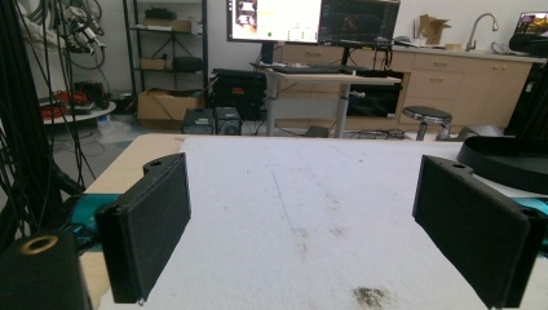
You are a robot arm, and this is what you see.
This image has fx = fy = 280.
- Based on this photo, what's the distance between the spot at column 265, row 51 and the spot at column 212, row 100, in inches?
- Best guess: 40.4 inches.
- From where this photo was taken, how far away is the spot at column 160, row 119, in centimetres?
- The spot at column 160, row 119 sits about 246.5 centimetres away.
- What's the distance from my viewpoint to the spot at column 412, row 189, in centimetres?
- Around 36.1 centimetres.
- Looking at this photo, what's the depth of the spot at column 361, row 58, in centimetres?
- 207.0 centimetres or so.
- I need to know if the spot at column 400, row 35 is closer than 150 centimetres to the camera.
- nope
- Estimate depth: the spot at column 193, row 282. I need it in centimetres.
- Close to 20.1 centimetres.
